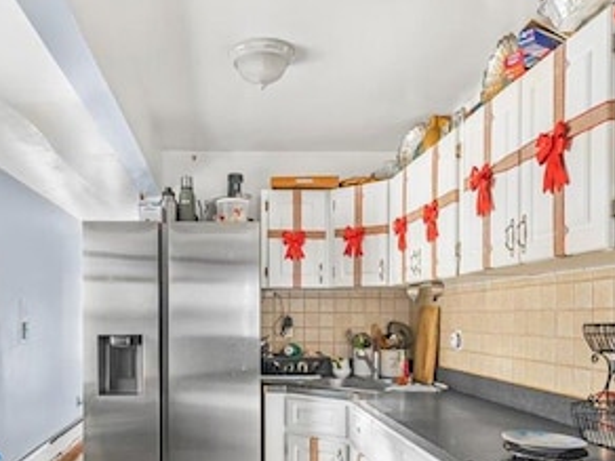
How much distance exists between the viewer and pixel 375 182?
3.73m

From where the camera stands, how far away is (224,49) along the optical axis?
9.01ft

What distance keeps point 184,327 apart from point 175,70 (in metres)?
1.27

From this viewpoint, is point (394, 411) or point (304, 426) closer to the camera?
point (394, 411)

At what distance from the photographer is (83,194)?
4.68 m

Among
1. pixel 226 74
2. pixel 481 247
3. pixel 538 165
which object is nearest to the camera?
pixel 538 165

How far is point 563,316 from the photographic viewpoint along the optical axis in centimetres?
242

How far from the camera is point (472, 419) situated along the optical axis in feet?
7.90

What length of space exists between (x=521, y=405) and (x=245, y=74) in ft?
6.12

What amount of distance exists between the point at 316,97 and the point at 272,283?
109 cm

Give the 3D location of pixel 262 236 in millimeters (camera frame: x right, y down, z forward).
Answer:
(-285, 51, 3684)

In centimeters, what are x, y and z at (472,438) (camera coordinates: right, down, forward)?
(54, 70, 202)

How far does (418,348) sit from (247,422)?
118 cm

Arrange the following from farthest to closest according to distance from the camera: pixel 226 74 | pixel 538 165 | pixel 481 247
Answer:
pixel 226 74 > pixel 481 247 > pixel 538 165

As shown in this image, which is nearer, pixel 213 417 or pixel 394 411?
pixel 394 411

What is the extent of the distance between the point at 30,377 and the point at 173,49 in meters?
2.98

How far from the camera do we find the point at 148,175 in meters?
3.78

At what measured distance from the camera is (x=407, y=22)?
2.59 metres

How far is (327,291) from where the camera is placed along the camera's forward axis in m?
3.96

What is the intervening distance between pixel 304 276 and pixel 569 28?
2154 millimetres

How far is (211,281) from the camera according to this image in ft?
10.5

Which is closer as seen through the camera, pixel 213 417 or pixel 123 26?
pixel 123 26

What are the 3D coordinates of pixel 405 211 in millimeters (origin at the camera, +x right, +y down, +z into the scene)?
(497, -81, 3313)
